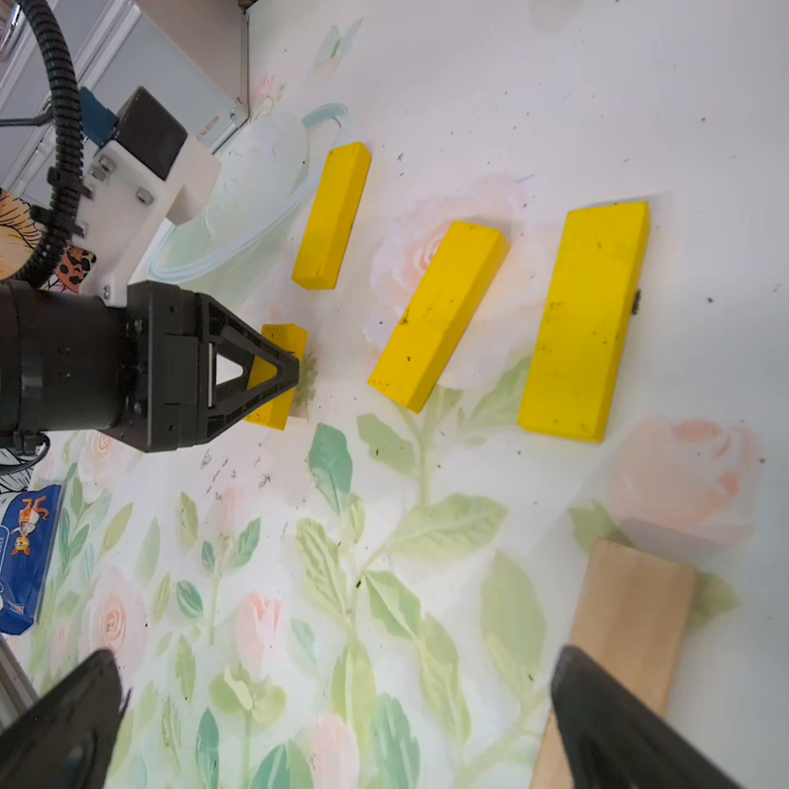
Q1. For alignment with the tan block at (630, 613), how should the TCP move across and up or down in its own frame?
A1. 9.8 centimetres right; 3.4 centimetres down

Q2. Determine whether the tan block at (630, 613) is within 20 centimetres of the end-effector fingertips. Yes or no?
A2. Yes

